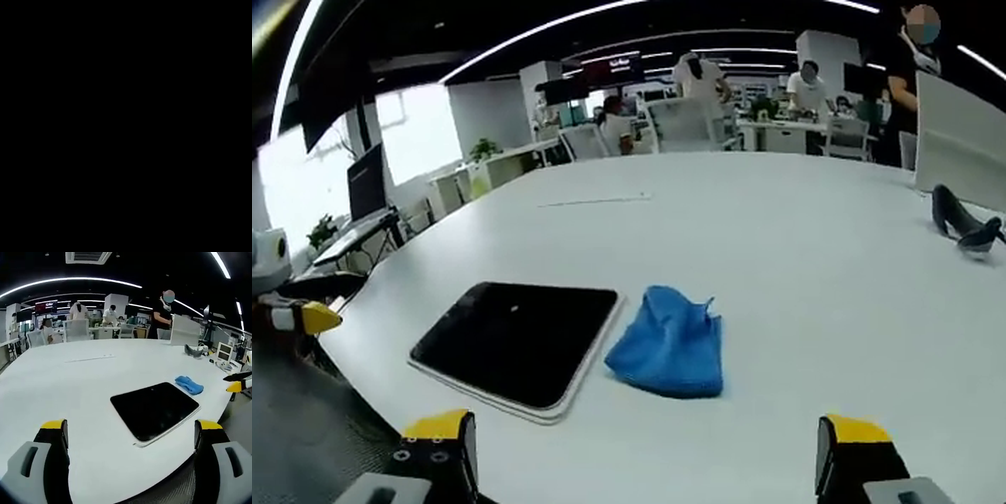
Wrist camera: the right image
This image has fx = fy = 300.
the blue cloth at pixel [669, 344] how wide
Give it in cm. Maybe 8.0 centimetres.
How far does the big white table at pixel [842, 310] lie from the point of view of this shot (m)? 0.247 metres from the camera.
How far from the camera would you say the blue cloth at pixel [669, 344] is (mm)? Roughly 227 millimetres from the viewpoint.
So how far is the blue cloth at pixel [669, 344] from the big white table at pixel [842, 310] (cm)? About 18.8 centimetres apart.
